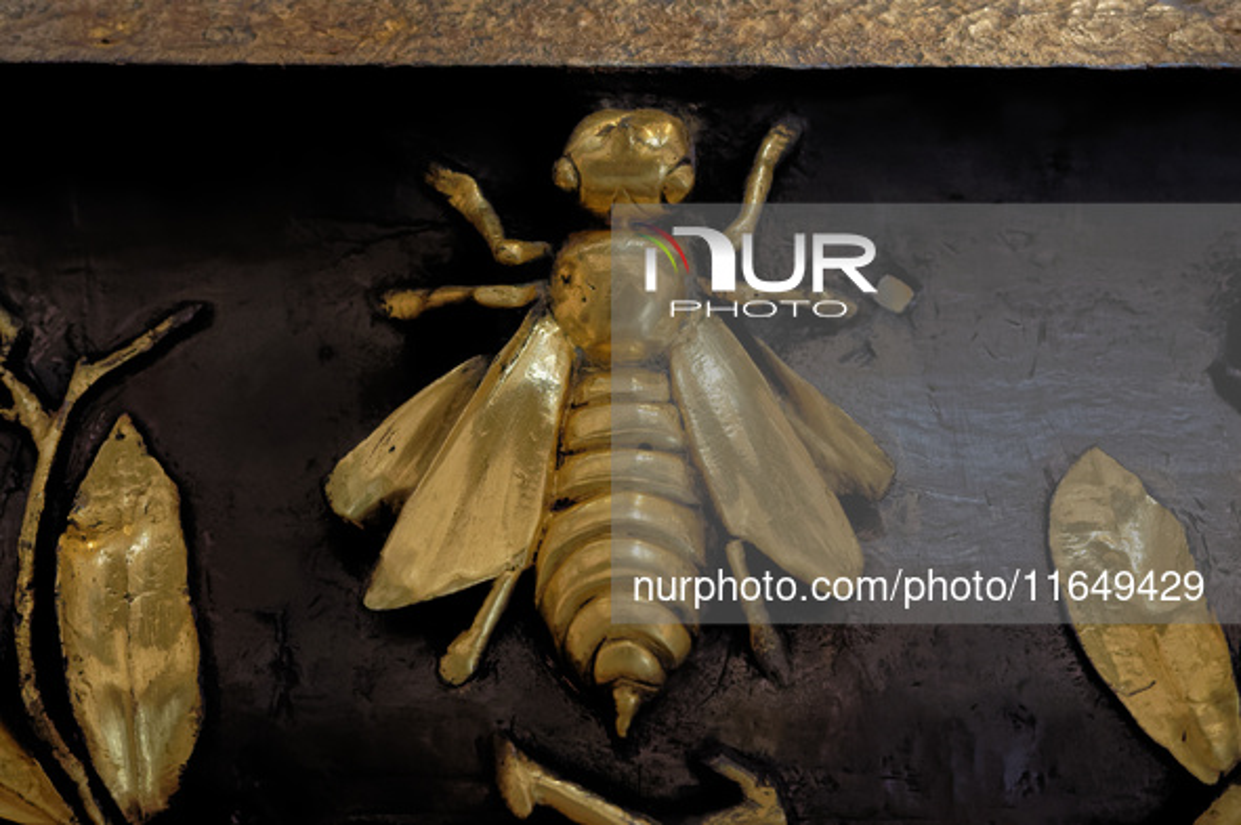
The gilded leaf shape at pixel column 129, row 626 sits 12.8 inches from the camera.
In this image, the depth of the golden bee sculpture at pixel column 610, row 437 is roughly 12.7 inches.
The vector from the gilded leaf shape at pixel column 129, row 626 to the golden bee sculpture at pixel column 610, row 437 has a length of 3.8 inches.
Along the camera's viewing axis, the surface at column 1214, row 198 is 13.4 inches out.
